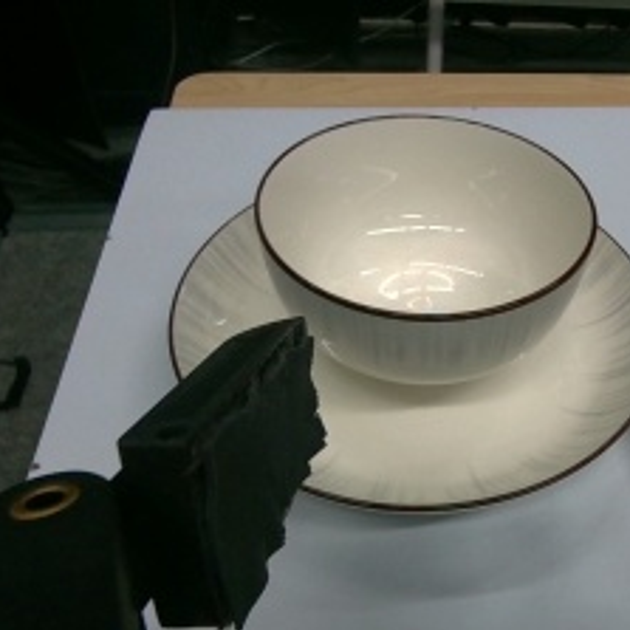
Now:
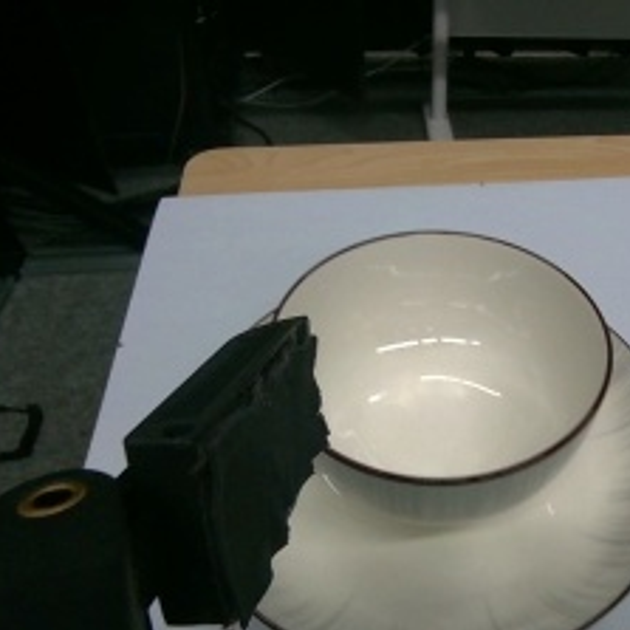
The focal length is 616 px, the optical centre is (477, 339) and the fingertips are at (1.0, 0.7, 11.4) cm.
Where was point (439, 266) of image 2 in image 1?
[426, 152]
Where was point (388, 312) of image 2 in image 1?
[376, 198]
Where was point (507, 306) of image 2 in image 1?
[493, 192]
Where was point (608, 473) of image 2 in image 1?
[591, 358]
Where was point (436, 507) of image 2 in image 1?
[420, 348]
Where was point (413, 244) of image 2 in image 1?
[400, 129]
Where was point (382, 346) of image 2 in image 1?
[372, 229]
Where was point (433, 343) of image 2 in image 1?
[421, 229]
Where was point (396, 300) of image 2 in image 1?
[384, 187]
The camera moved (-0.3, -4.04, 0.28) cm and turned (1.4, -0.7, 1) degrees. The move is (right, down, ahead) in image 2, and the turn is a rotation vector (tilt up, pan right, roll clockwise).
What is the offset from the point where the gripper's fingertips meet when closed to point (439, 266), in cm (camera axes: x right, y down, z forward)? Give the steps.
Match in image 1: (426, 152)
Lens distortion: small
Corrected for the turn = (426, 152) rotated by (-1.4, 0.7, -1) degrees = (431, 169)
Disparity in y = 169 − 266 = -97 px
Pixels from centre = 169 − 339 = -170 px
Depth = (focal length × move down − pixels from centre × move ahead) / disparity = (616 × (-4.04) − (-170) × 0.28) / (-97) = (-2488.64 − (-47.6)) / (-97) = -2441.04 / (-97) = 25.2 cm
Right of the camera = (x − centre x) × depth / focal length = (439 − 477) × 25.2 / 616 = -1.6 cm
Down from the camera = (y − centre y) × depth / focal length = (266 − 339) × 25.2 / 616 = -3.0 cm
Offset = (right, down, depth) − fingertips = (-1.6, -3.0, 25.2) − (1.0, 0.7, 11.4) = (-2.6, -3.7, 13.8) cm
If I closed now, would that point be between the fingertips? no
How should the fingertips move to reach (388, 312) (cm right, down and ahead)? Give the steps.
Match in image 1: (376, 198)
Lens distortion: small
Corrected for the turn = (376, 198) rotated by (-1.4, 0.7, -1) degrees = (382, 216)
Disparity in y = 216 − 312 = -96 px
Pixels from centre = 216 − 339 = -123 px
Depth = (focal length × move down − pixels from centre × move ahead) / disparity = (616 × (-4.04) − (-123) × 0.28) / (-96) = (-2488.64 − (-34.44)) / (-96) = -2454.2 / (-96) = 25.6 cm
Right of the camera = (x − centre x) × depth / focal length = (388 − 477) × 25.6 / 616 = -3.7 cm
Down from the camera = (y − centre y) × depth / focal length = (312 − 339) × 25.6 / 616 = -1.1 cm
Offset = (right, down, depth) − fingertips = (-3.7, -1.1, 25.6) − (1.0, 0.7, 11.4) = (-4.7, -1.8, 14.2) cm
If I closed now, would that point be between the fingertips? no
